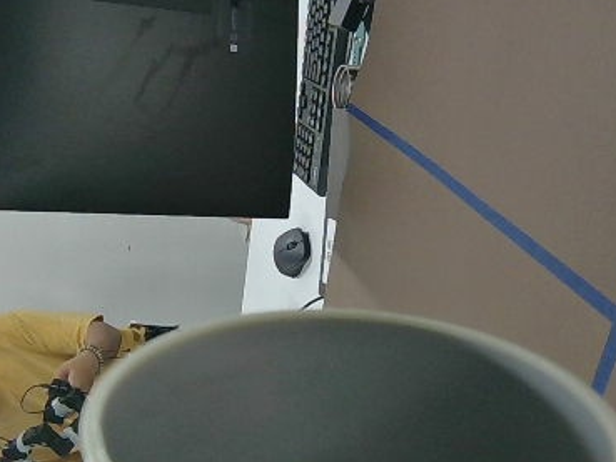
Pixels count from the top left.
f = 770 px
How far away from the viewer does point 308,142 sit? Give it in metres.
1.161 metres
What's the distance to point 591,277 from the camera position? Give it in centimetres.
43.0 centimetres
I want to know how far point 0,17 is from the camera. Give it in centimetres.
73.2 centimetres
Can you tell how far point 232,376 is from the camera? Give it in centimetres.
15.0 centimetres
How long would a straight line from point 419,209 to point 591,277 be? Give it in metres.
0.208 metres
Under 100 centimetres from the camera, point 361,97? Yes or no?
yes
